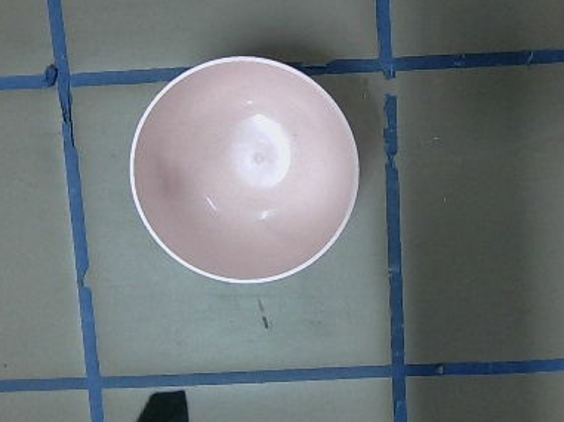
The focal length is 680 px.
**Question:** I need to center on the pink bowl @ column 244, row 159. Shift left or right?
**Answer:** left

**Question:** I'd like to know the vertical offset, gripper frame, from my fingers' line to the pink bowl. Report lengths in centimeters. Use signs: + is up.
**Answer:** 2.2

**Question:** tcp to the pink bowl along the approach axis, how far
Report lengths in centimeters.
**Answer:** 34.7

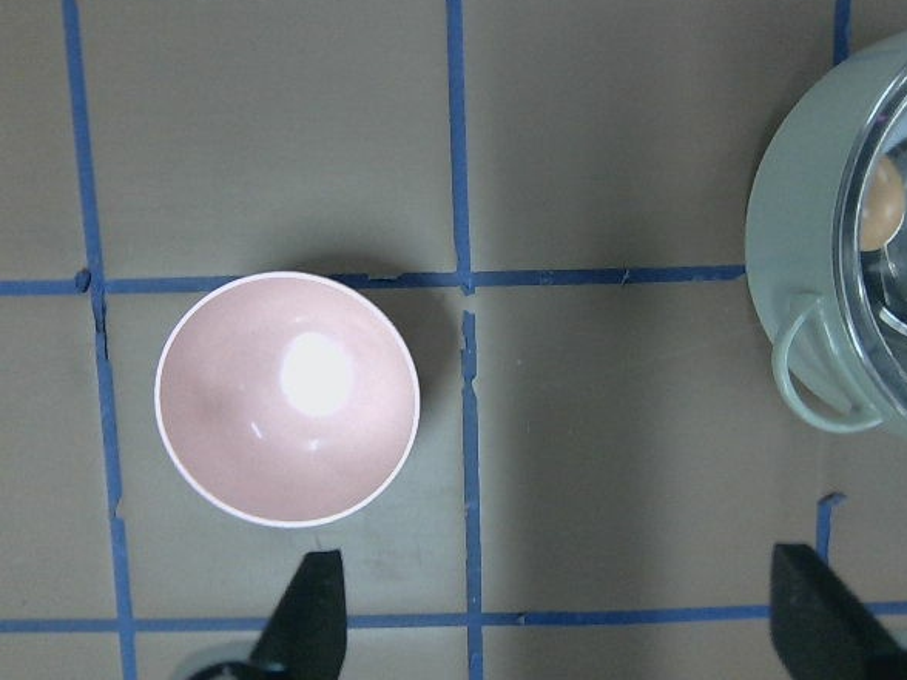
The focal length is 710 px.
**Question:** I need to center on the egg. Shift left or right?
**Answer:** right

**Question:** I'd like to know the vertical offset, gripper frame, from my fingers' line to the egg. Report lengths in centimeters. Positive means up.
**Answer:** 8.8

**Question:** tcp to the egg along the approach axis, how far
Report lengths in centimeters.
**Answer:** 27.4

